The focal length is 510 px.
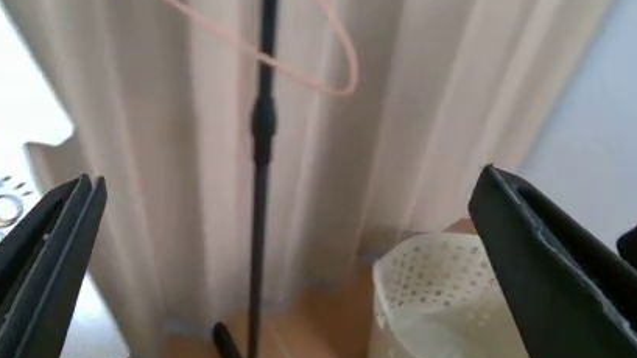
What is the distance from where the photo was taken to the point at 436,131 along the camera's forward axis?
1257 millimetres

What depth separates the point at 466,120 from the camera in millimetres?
1297

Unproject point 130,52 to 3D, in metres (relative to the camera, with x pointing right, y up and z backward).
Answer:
(-0.280, 0.189, -0.738)

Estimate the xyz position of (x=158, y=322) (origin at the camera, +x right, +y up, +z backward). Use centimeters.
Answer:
(-38.5, -34.4, -116.9)

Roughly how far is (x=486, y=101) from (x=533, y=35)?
170 mm

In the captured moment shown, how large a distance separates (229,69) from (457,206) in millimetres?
968

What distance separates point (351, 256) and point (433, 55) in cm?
56.2

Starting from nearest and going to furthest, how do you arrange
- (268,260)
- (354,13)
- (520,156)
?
(354,13) < (268,260) < (520,156)

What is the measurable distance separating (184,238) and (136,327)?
24.6cm

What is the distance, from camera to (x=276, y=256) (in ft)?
4.019

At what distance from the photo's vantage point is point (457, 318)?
4.485 feet

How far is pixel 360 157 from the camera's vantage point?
1136mm

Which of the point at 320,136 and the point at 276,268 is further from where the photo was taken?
the point at 276,268

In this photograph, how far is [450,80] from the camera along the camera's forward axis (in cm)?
114.5

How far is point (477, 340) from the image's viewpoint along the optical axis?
1.342 m

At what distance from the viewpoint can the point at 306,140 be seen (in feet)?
3.268

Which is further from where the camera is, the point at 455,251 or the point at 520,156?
the point at 520,156

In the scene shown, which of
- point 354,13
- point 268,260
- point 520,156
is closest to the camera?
point 354,13

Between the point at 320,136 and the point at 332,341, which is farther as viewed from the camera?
the point at 332,341

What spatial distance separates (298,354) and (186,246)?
448 millimetres

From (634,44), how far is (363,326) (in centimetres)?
90.2

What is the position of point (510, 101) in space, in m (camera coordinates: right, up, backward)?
(0.462, 0.187, -1.338)

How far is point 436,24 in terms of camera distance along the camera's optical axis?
1.004 metres
